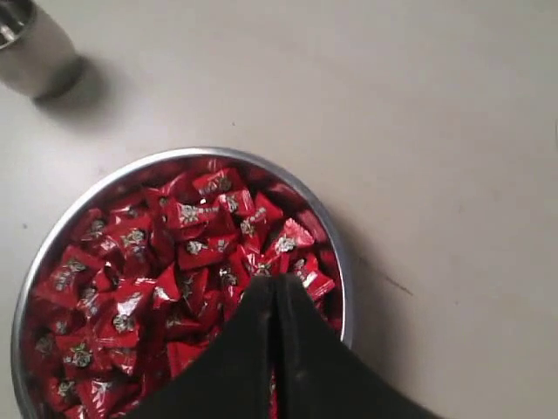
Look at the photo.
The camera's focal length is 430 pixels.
Prompt: If the candies seen at (166,279) is going to bump into the cup seen at (30,49) by moving sideways, it has to move which way in the picture, right or left?
Response: left

Prompt: After rotating the photo 90 degrees counterclockwise, is the cup seen at (30,49) higher or lower than the candies seen at (166,279)?
Response: lower

Prompt: Which half, bottom or top, does the bowl seen at (53,236) occupy after the frame is given a three-quarter turn clockwise?
Response: bottom

